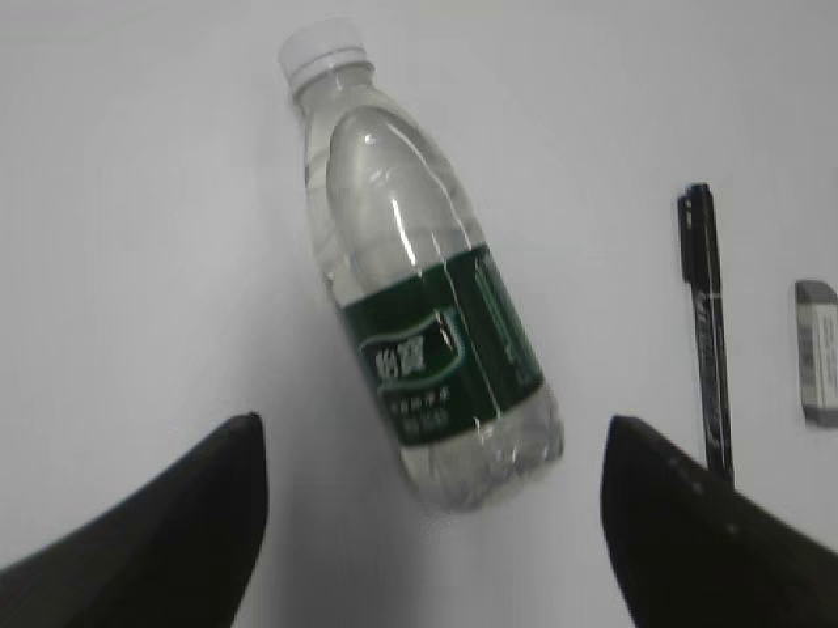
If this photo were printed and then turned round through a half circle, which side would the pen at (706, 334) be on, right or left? left
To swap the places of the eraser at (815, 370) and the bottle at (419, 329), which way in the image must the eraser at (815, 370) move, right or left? left
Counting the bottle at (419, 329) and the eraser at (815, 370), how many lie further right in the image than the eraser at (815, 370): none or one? none
